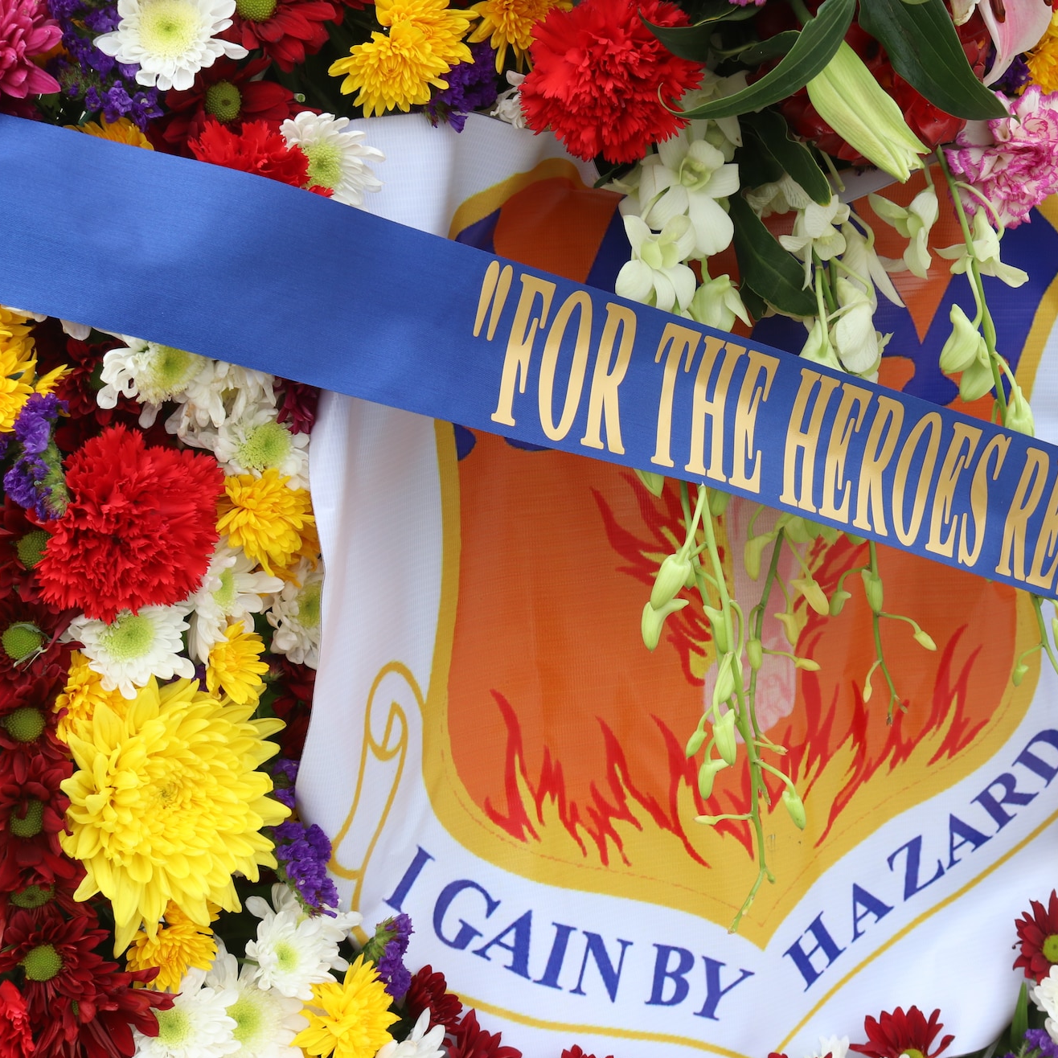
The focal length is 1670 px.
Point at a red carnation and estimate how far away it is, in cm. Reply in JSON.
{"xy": [131, 526], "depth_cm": 62.4}
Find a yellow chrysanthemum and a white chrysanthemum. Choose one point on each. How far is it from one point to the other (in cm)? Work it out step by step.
Yellow chrysanthemum: at (168, 803), depth ≈ 63.9 cm
White chrysanthemum: at (134, 647), depth ≈ 63.9 cm
Offset in the image plane ≈ 6.1 cm
Depth offset = 63.9 - 63.9 = 0.0 cm
Total distance = sqrt(offset in the image plane^2 + depth offset^2) = sqrt(6.1^2 + 0.0^2) = 6.1 cm
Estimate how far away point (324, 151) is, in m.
0.656
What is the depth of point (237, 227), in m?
0.617
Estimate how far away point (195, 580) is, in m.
0.637
